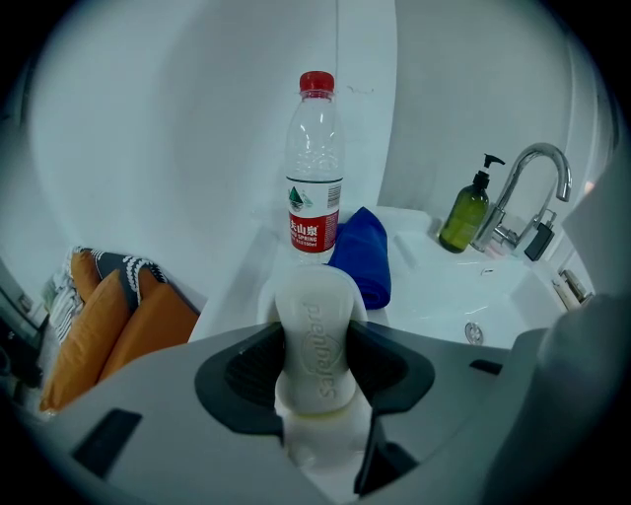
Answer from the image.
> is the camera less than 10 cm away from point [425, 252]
no
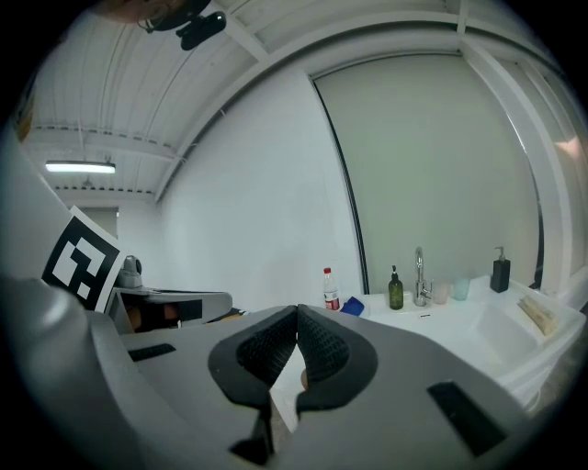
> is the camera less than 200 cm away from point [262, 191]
yes
